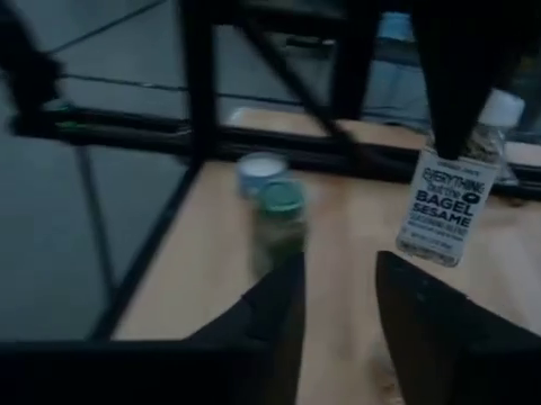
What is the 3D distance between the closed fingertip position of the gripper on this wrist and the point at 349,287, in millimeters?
276

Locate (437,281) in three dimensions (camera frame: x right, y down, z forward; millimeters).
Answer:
(38, 18, 80)

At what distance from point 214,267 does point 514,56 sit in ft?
1.029

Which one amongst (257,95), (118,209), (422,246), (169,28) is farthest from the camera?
(169,28)

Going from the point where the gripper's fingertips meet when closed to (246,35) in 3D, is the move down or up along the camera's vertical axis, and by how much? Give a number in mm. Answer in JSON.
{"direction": "up", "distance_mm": 213}

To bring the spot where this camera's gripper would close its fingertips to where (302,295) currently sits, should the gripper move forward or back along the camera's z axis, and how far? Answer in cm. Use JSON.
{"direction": "back", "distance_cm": 2.1}

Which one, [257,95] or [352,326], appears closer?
[352,326]

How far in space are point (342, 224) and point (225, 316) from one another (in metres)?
0.388

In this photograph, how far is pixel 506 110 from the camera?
7.02 inches

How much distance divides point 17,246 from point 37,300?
1.002 feet

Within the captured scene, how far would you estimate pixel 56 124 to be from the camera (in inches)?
22.08

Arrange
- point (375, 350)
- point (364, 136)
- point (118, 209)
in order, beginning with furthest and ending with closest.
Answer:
1. point (118, 209)
2. point (364, 136)
3. point (375, 350)

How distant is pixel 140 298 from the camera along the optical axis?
0.353m

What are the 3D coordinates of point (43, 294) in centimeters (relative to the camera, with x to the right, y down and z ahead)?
(-73.1, 29.8, 125.7)

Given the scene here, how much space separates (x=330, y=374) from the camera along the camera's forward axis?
29.7cm

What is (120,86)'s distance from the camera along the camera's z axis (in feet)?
9.229

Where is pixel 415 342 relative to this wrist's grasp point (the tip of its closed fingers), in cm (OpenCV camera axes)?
(0.9, 1.1, -3.4)

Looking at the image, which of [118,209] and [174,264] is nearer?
[174,264]

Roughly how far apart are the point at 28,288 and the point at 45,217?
377mm

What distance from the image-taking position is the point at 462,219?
211mm

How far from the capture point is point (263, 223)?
0.307m

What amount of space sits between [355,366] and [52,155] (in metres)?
2.022

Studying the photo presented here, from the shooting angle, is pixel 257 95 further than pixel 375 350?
Yes

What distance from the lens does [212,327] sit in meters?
0.064

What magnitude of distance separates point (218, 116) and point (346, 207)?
212mm

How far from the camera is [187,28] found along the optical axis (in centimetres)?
42.7

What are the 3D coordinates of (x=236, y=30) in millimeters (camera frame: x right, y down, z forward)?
(-39, -201, 433)
